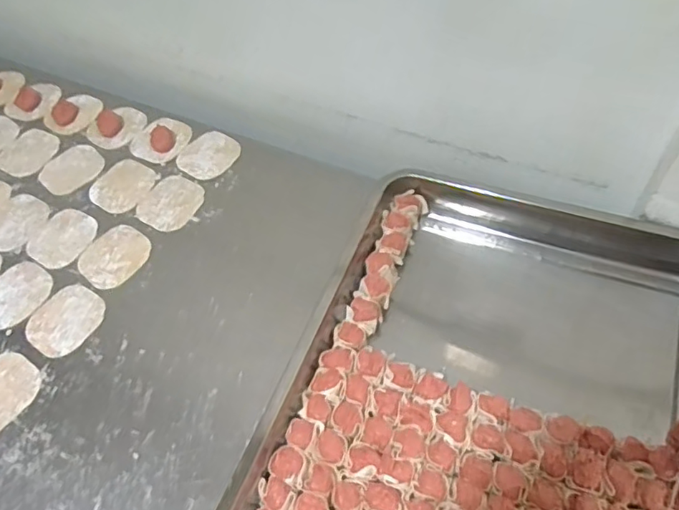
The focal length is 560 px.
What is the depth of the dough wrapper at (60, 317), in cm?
63.0
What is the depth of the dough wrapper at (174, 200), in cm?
72.3
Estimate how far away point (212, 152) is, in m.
0.765
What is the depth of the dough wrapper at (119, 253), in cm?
67.8
